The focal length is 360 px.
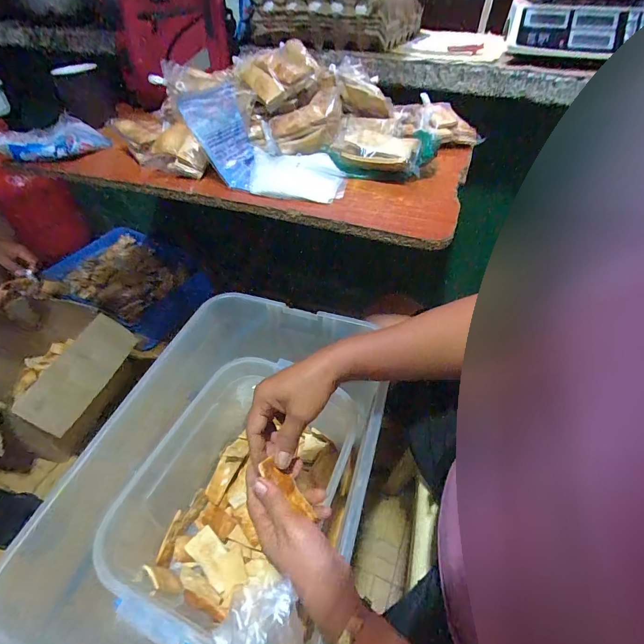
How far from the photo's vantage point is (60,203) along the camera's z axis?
4.171 feet

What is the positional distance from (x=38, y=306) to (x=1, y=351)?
159 millimetres

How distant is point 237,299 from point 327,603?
0.460 metres

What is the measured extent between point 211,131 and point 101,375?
0.721 m

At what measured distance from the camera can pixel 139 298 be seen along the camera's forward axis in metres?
1.278

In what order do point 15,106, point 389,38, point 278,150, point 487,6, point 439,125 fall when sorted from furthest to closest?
point 15,106, point 487,6, point 389,38, point 439,125, point 278,150

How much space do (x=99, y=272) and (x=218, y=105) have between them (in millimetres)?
1110

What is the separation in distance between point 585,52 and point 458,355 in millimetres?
587

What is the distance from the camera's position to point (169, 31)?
670 mm

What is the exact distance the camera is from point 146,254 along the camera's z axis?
144.3 cm

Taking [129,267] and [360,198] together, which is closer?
[360,198]

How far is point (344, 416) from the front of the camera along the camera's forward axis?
2.142ft

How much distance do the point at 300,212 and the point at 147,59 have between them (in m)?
0.564

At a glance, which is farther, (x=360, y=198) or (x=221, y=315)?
(x=221, y=315)

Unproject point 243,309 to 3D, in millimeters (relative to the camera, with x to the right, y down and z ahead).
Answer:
(-142, -24, 646)

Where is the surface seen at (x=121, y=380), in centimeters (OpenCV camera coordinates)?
(-60.0, 17.3, 107.2)

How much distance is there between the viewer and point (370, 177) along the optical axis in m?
0.517

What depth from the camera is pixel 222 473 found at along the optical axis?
2.014 feet

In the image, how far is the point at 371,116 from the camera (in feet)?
1.820

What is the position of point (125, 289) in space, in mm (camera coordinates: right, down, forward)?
(-724, -122, 1314)

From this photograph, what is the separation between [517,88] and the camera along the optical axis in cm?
60.6

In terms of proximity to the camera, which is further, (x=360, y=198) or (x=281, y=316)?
(x=281, y=316)

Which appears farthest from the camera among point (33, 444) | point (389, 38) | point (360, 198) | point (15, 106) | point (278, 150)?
point (15, 106)
